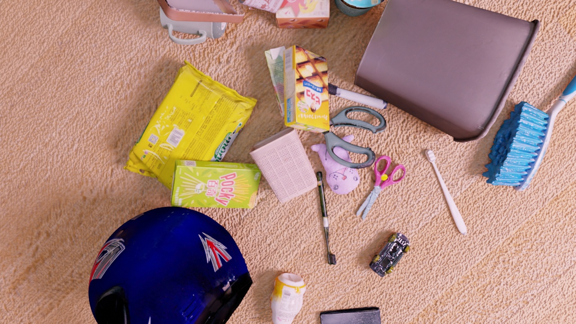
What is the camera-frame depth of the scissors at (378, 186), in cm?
79.5
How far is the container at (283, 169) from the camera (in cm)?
75.7
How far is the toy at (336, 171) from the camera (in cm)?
77.9
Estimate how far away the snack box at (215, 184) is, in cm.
75.7
